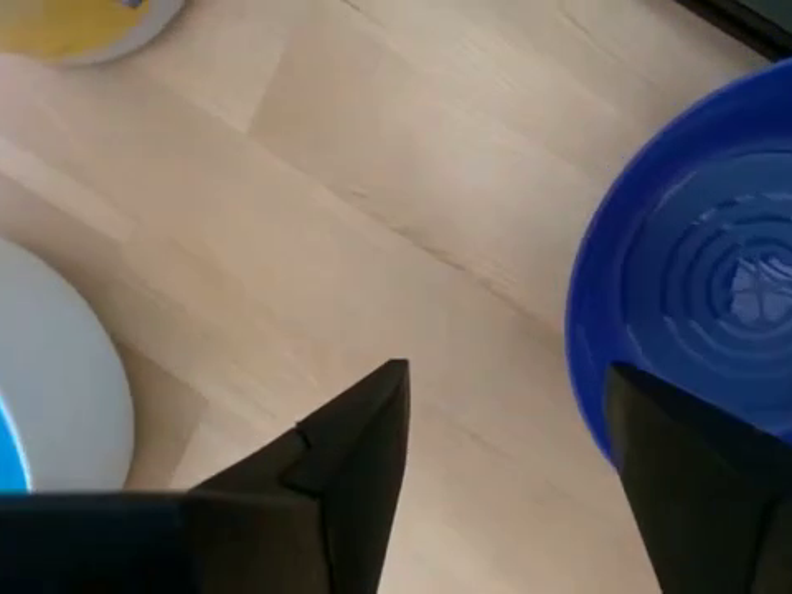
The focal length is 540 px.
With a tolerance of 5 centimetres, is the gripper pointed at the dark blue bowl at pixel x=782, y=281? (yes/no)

no

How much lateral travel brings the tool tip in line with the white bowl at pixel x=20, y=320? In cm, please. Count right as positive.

-14.4

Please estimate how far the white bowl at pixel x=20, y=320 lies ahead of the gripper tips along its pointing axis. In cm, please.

5.0

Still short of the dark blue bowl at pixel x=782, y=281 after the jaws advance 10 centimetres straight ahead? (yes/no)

no

